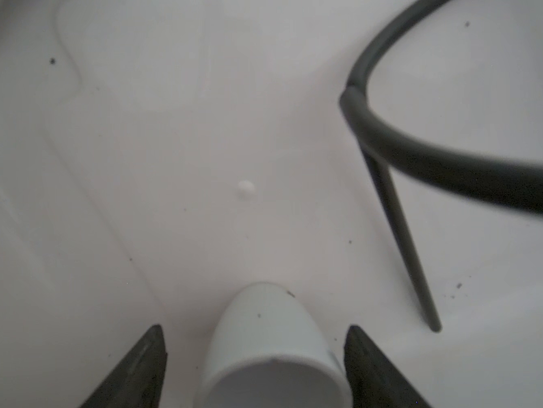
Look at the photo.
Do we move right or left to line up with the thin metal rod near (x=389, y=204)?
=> right
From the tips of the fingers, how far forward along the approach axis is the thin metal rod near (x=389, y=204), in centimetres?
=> ~2 centimetres
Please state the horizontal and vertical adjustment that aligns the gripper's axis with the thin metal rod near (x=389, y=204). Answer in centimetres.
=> right by 5 centimetres; up by 4 centimetres
